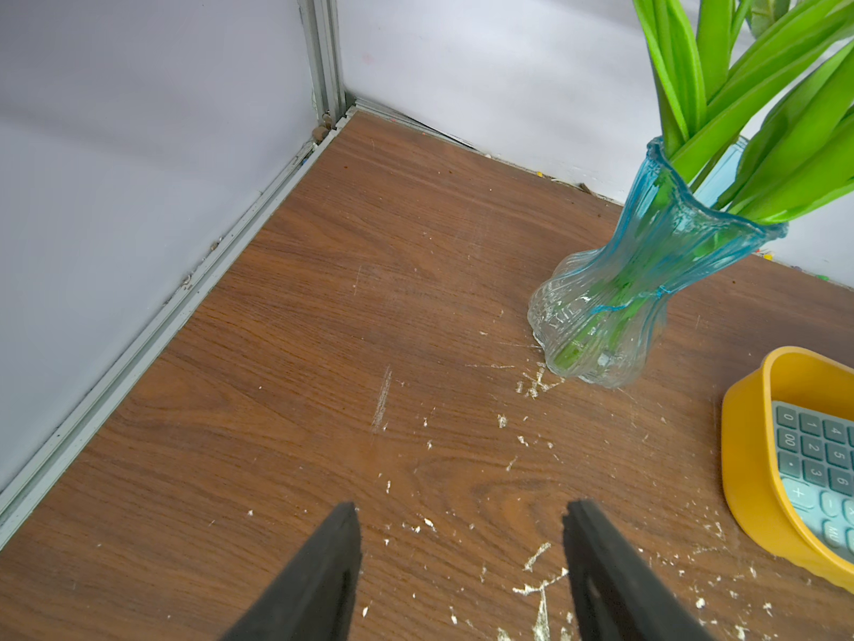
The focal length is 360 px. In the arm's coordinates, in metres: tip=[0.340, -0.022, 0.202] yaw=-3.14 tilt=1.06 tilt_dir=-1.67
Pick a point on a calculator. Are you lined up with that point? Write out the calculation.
Calculator: at (844, 463)
Going straight down, the gripper lands at: (409, 549)
Offset right in the picture ~ 0.375 m
Offset up in the picture ~ 0.059 m
Picture right, in the arm's axes = (cos(yaw), sin(yaw)) = (cos(-3.14), sin(-3.14)) = (-1.000, -0.002)
Picture up, in the arm's axes = (-sin(yaw), cos(yaw)) = (0.002, -1.000)
Move = offset right * picture right + offset up * picture up = 0.375 * (-1.000, -0.002) + 0.059 * (0.002, -1.000) = (-0.375, -0.060) m
Target = tip + move = (0.340, -0.022) + (-0.375, -0.060) = (-0.035, -0.082) m
Length of the move = sqrt((-0.375)**2 + (-0.060)**2) = 0.380 m
Lined up (within 0.02 m)? 0.380 >= 0.02, so no
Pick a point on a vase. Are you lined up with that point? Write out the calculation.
Vase: at (599, 317)
Going straight down, the gripper lands at: (409, 549)
Offset right in the picture ~ 0.129 m
Offset up in the picture ~ 0.141 m
Picture right, in the arm's axes = (cos(yaw), sin(yaw)) = (cos(-3.14), sin(-3.14)) = (-1.000, -0.002)
Picture up, in the arm's axes = (-sin(yaw), cos(yaw)) = (0.002, -1.000)
Move = offset right * picture right + offset up * picture up = 0.129 * (-1.000, -0.002) + 0.141 * (0.002, -1.000) = (-0.129, -0.141) m
Target = tip + move = (0.340, -0.022) + (-0.129, -0.141) = (0.211, -0.163) m
Length of the move = sqrt((-0.129)**2 + (-0.141)**2) = 0.191 m
Lined up (within 0.02 m)? 0.191 >= 0.02, so no
